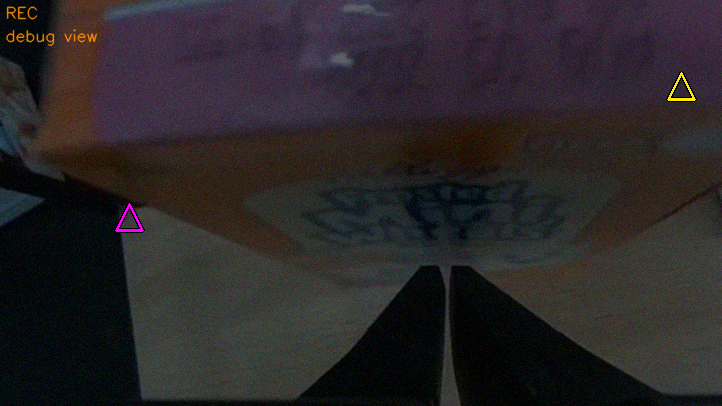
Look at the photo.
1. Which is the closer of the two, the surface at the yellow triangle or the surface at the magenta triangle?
The surface at the yellow triangle
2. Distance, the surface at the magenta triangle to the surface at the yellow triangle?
0.18 meters
